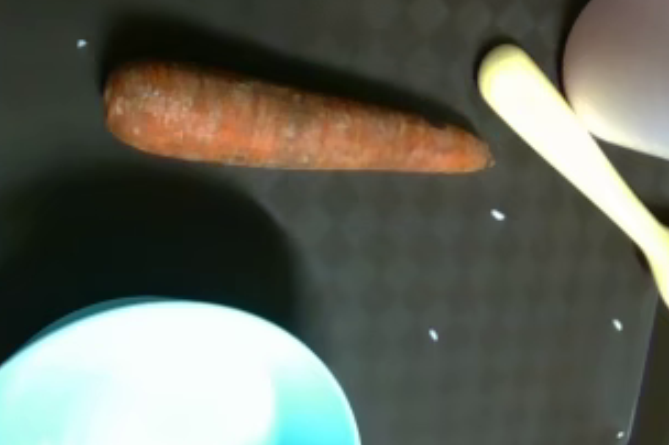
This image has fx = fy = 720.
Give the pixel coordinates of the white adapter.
Not in the image.
